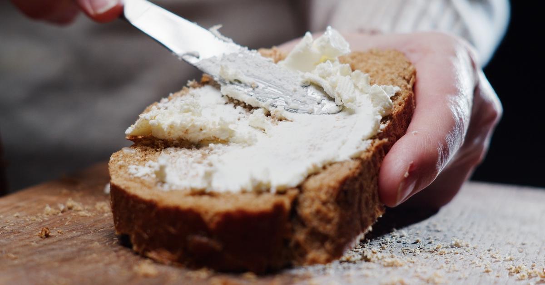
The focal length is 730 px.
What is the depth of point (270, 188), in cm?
28.5
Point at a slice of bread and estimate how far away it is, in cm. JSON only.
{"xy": [262, 214], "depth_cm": 27.3}
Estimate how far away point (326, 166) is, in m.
0.297
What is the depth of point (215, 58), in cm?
36.5
